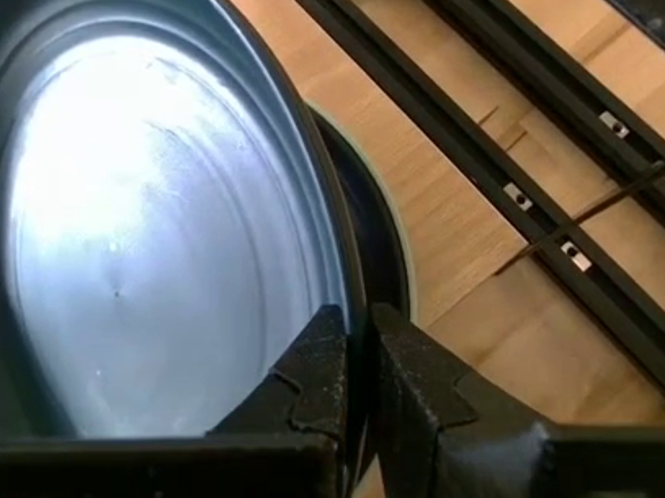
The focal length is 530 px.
Q: camera to the black plate near (x=115, y=222) distance pls
[cm] Leave out the unit.
A: 15.7
Q: Which one's further back, the spot at (x=218, y=115) or the spot at (x=549, y=18)?
A: spot at (x=549, y=18)
Q: Judge whether the spot at (x=38, y=13) lies more than 10 cm away from the camera. (yes/no)
A: yes
